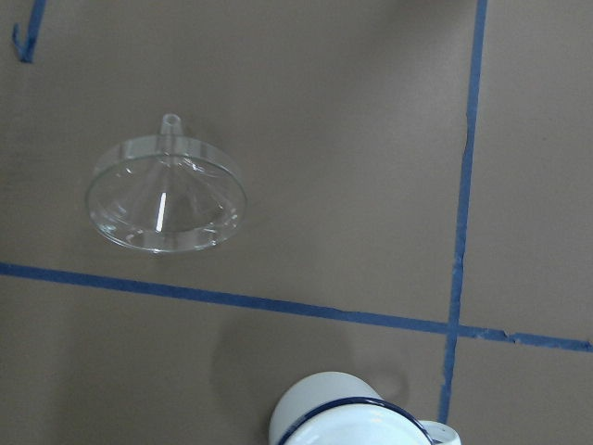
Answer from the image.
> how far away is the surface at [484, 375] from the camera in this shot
37.2 cm
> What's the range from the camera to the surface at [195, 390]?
35.1 cm
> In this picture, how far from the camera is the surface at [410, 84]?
39.3 cm
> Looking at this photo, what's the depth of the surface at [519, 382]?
37.4 cm
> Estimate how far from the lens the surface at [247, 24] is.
38.7 cm
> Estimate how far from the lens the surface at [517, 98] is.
40.1 cm
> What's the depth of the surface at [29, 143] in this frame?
36.0 cm
